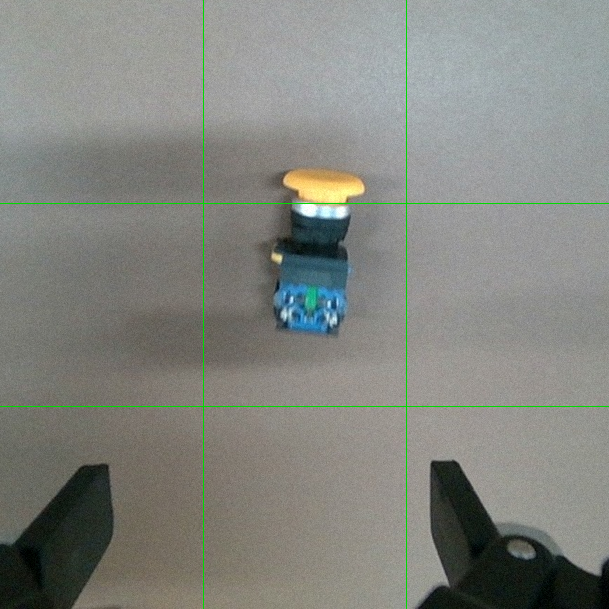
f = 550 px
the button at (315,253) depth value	27 cm
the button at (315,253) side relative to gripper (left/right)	right
